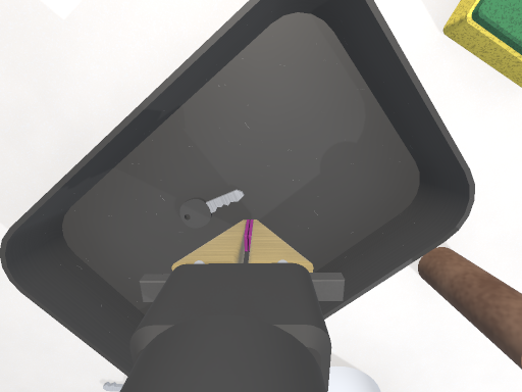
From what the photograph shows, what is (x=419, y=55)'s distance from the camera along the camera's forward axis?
0.482ft

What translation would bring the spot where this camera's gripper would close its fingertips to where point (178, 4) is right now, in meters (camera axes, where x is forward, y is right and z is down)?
(-0.031, -0.039, -0.128)

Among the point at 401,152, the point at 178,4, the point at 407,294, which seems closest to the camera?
the point at 178,4

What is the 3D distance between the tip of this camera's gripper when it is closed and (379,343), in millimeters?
151

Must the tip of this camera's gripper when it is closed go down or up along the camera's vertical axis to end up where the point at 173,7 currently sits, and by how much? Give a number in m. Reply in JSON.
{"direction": "up", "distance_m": 0.127}

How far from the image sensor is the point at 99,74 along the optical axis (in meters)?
0.147

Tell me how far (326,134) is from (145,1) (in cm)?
12.8

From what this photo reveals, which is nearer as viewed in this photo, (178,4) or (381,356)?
(178,4)

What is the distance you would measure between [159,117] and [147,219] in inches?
2.79

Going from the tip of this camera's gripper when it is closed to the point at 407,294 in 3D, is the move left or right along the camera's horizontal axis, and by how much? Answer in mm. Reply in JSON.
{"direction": "right", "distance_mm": 122}

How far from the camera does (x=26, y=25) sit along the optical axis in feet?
0.457

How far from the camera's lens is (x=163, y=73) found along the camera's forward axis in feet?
0.483

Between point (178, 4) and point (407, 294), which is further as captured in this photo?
point (407, 294)

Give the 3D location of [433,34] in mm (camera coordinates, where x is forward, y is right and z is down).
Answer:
(144, 101, -94)

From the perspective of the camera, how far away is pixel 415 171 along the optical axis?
0.534ft

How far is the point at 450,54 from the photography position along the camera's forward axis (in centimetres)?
14.7

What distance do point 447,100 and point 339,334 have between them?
0.614 feet

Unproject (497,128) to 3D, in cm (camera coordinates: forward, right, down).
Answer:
(15.9, 15.4, -4.3)

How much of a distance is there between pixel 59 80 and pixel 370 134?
0.193 metres

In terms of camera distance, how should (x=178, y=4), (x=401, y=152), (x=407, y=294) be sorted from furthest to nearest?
(x=407, y=294), (x=401, y=152), (x=178, y=4)

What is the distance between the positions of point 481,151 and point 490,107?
0.090ft

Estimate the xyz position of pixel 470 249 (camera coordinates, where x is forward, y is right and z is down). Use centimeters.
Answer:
(18.3, 15.6, 4.0)

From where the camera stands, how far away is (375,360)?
0.210 metres

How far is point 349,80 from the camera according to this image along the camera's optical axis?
0.147 m

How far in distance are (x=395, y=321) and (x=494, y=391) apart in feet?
0.417

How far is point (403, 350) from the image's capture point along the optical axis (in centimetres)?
20.8
